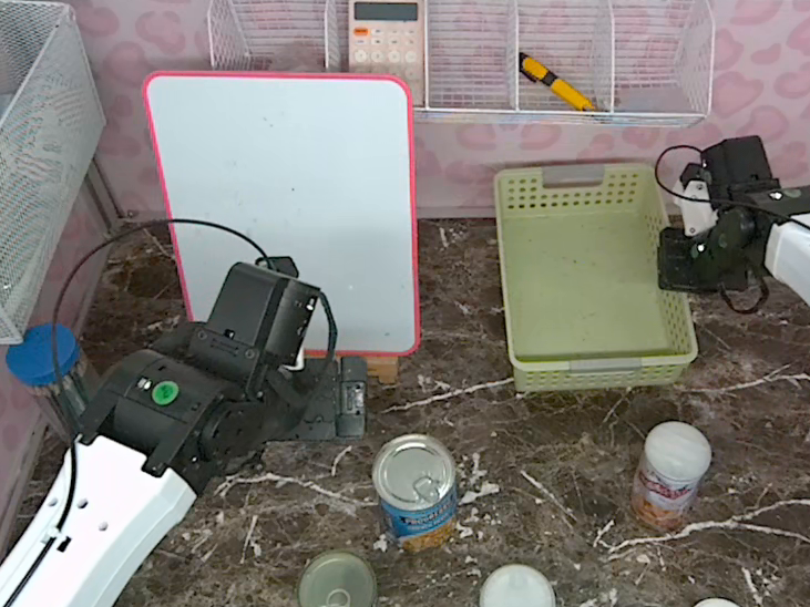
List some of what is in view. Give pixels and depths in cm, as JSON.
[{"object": "yellow can white lid", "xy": [518, 603], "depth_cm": 73.8}, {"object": "pink can white lid", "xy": [677, 453], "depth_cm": 84.9}, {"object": "blue can silver top", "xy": [419, 511], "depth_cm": 82.6}, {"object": "blue lid pencil tube", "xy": [37, 360], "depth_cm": 83.2}, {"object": "white orange calculator", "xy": [386, 30], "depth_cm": 96.5}, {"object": "yellow black utility knife", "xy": [539, 71], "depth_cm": 100.4}]
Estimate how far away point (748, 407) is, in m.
1.021
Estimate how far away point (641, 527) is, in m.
0.919
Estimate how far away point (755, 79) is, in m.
1.102
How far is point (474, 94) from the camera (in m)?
1.143
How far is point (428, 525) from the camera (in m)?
0.853
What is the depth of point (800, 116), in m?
1.150
